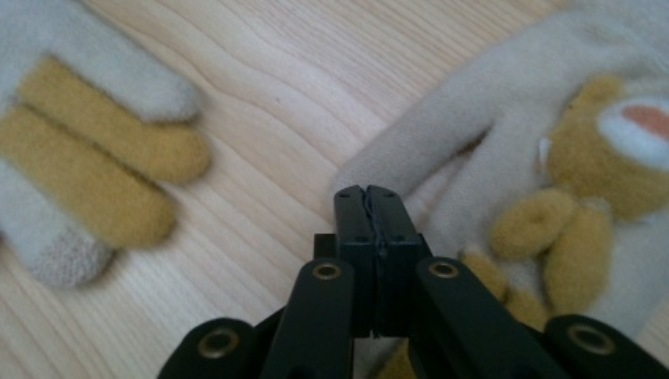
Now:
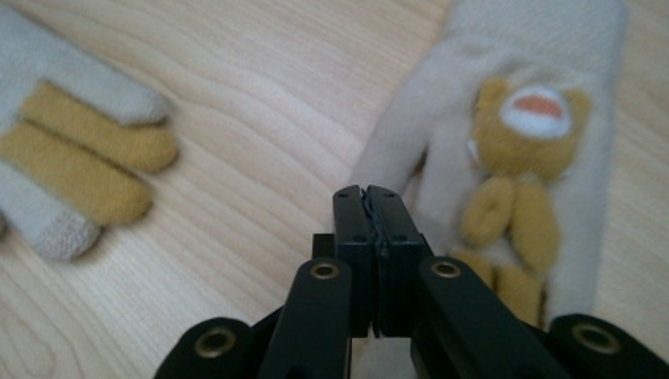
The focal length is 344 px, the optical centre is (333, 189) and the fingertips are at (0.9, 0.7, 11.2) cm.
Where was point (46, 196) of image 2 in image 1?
[47, 205]
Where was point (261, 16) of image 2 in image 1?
out of view
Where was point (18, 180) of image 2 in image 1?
[13, 181]
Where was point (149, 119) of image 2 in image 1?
[178, 116]
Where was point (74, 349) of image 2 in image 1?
out of view
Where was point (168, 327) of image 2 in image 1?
out of view
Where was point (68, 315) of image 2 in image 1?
[69, 352]
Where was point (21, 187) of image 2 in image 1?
[17, 189]
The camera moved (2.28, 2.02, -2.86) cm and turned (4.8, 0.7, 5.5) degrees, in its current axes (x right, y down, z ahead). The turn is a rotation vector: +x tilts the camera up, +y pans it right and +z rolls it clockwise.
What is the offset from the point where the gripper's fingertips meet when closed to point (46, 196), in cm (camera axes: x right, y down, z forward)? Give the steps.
Same point in image 1: (47, 205)
Lens distortion: small
With the camera's turn undone = (47, 205) rotated by (-4.8, -0.7, -5.5) degrees = (41, 263)
Parallax in y = 263 - 196 = 67 px
Pixels from centre = 263 - 189 = 74 px
Depth = (focal length × move down - pixels from centre × move ahead) / parallax = (344 × 2.02 - 74 × (-2.86)) / 67 = (694.88 - (-211.64)) / 67 = 906.52 / 67 = 13.5 cm
Right of the camera = (x - centre x) × depth / focal length = (46 - 333) × 13.5 / 344 = -11.3 cm
Down from the camera = (y - centre y) × depth / focal length = (196 - 189) × 13.5 / 344 = 0.3 cm
Offset = (right, down, depth) - fingertips = (-11.3, 0.3, 13.5) - (0.9, 0.7, 11.2) = (-12.2, -0.4, 2.3) cm
Would the fingertips close on that exact spot? no
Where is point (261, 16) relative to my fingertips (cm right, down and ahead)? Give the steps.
Same point in image 1: out of view, so can't triangulate
Depth ≈ 17.7 cm
Right of the camera = (x - centre x) × depth / focal length = (261 - 333) × 17.7 / 344 = -3.7 cm
Down from the camera = (y - centre y) × depth / focal length = (16 - 189) × 17.7 / 344 = -8.9 cm
Offset = (right, down, depth) - fingertips = (-3.7, -8.9, 17.7) - (0.9, 0.7, 11.2) = (-4.6, -9.6, 6.5) cm
Would the fingertips close on that exact spot? no
